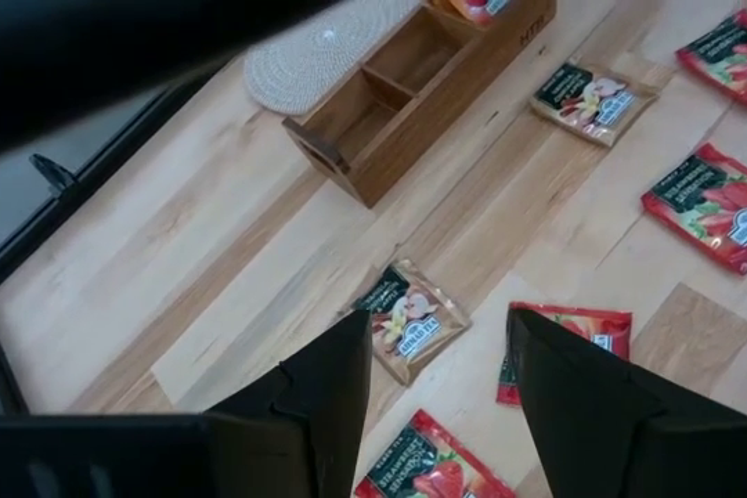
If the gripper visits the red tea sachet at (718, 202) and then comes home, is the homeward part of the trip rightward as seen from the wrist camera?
no
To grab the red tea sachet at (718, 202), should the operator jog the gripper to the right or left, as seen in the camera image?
right
